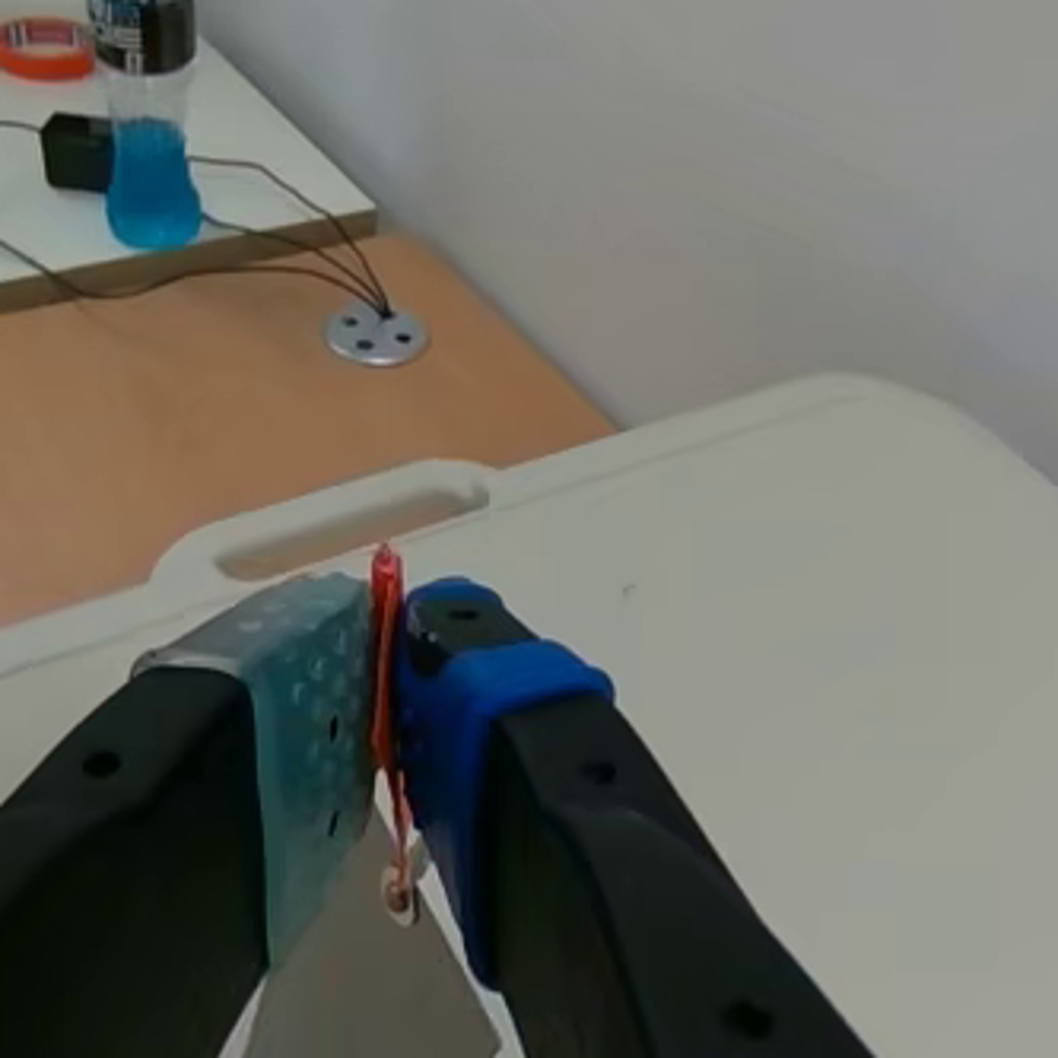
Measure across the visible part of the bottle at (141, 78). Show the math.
Actual size ≈ 5.7 cm
Edges: (105, 82), (188, 75)
Apparent size = √((188 − 105)² + (82 − 75)²) = 83 px
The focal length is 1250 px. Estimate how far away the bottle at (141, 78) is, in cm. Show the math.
Depth = focal length × actual size ÷ apparent size = 1250 × 5.7 ÷ 83 = 85.8 cm
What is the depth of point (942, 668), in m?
0.430
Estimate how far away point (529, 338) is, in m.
0.925
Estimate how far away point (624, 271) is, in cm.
81.1
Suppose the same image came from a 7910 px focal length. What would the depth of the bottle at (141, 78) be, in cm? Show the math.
Depth = focal length × actual size ÷ apparent size = 7910 × 5.7 ÷ 83 = 543.2 cm
